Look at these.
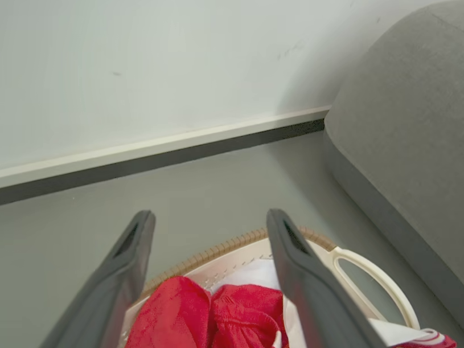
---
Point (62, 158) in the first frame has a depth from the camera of 41.8 cm.
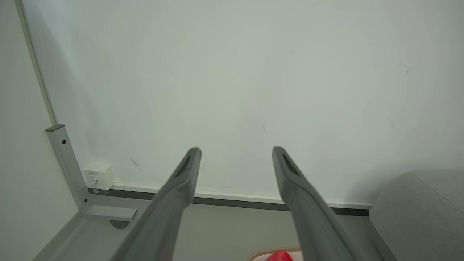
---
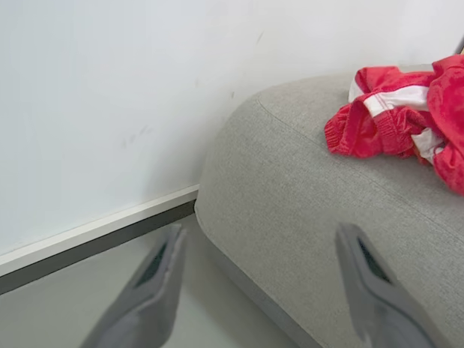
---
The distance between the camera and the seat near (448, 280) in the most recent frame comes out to 33.8 cm.
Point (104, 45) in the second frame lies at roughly 50.9 cm from the camera.
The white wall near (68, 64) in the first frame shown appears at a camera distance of 33.7 cm.
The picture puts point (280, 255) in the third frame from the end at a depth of 8.9 cm.
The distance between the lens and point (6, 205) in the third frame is 47.4 cm.
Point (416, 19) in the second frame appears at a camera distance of 45.0 cm.
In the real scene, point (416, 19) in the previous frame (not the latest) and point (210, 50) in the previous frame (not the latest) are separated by 58.2 cm, point to point.
